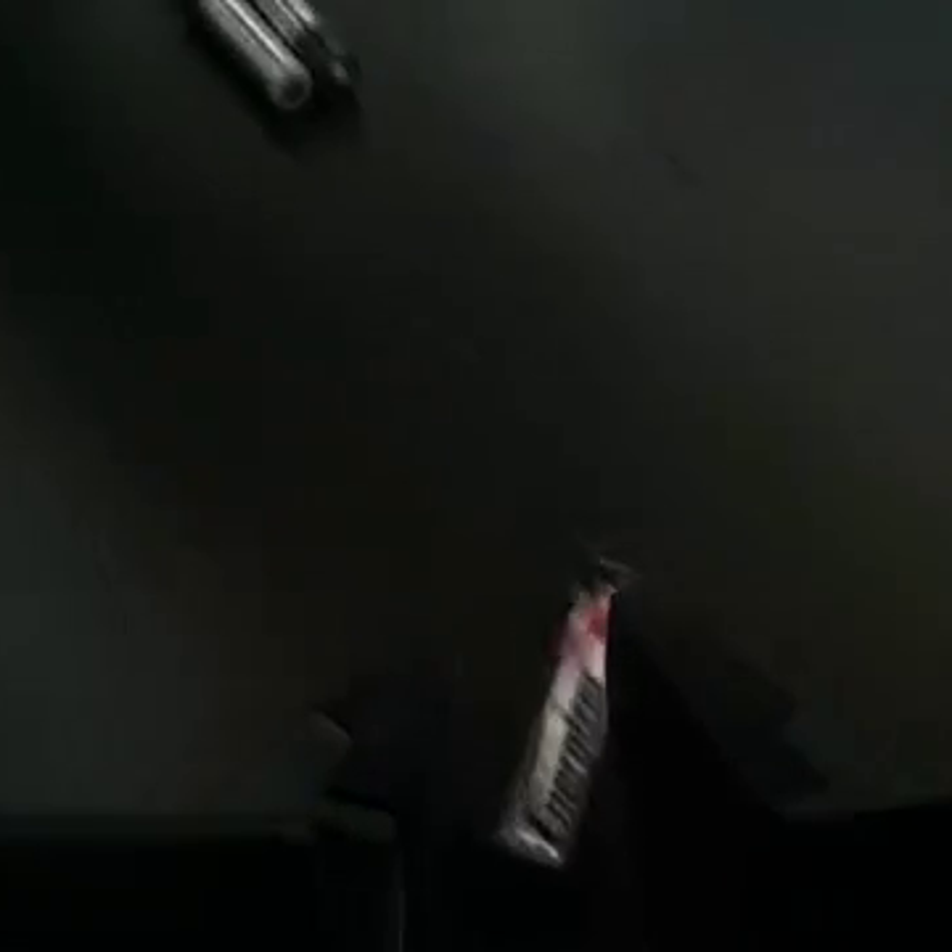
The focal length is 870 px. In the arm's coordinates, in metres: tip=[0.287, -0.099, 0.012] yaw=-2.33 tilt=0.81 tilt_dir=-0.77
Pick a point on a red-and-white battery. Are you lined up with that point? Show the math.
Red-and-white battery: at (561, 728)
Going straight down, the gripper lands at: (506, 670)
Gap right in the image ~ 0.008 m
Gap up in the image ~ -0.009 m
Image right, in the arm's axes = (cos(yaw), sin(yaw)) = (cos(-2.33), sin(-2.33)) = (-0.688, -0.725)
Image up, in the arm's axes = (-sin(yaw), cos(yaw)) = (0.725, -0.688)
Move = gap right * image right + gap up * image up = 0.008 * (-0.688, -0.725) + (-0.009) * (0.725, -0.688) = (-0.012, 0.000) m
Target = tip + move = (0.287, -0.099) + (-0.012, 0.000) = (0.275, -0.099) m
Length of the move = sqrt((-0.012)**2 + 0.000**2) = 0.012 m
Lined up (within 0.02 m)? 0.012 < 0.02, so yes
